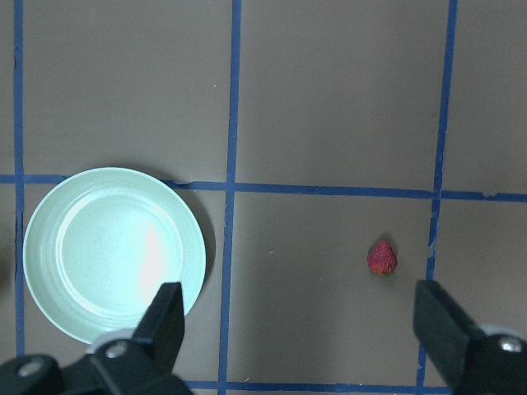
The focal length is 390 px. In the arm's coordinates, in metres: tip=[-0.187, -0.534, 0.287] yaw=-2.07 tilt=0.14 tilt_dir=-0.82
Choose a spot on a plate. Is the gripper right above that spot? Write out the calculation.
Plate: at (110, 250)
Going straight down, the gripper lands at: (275, 212)
Offset right in the picture: about -0.187 m
Offset up in the picture: about -0.039 m
Picture right, in the arm's axes = (cos(yaw), sin(yaw)) = (cos(-2.07), sin(-2.07)) = (-0.479, -0.878)
Picture up, in the arm's axes = (-sin(yaw), cos(yaw)) = (0.878, -0.479)
Move = offset right * picture right + offset up * picture up = -0.187 * (-0.479, -0.878) + (-0.039) * (0.878, -0.479) = (0.055, 0.183) m
Goal = tip + move = (-0.187, -0.534) + (0.055, 0.183) = (-0.132, -0.351) m
Length of the move = sqrt(0.055^2 + 0.183^2) = 0.191 m
Lined up (within 0.02 m)? 0.191 >= 0.02, so no
